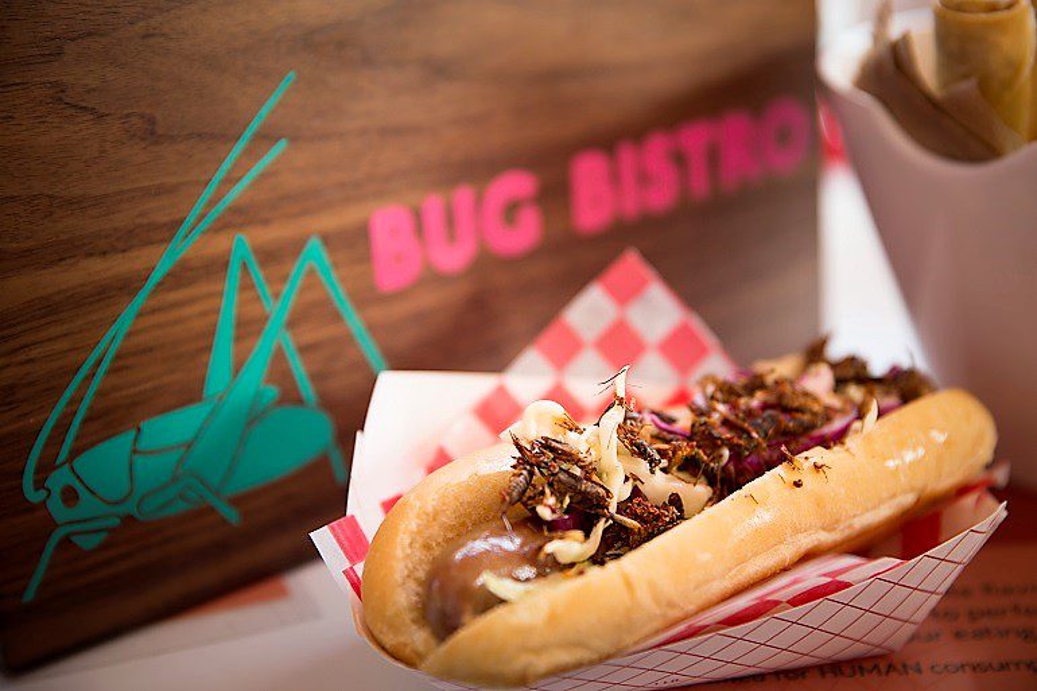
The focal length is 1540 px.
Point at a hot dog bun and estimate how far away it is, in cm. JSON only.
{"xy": [664, 562], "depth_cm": 31.2}
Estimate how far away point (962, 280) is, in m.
0.385
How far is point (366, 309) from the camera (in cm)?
36.4
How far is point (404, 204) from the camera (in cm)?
36.5
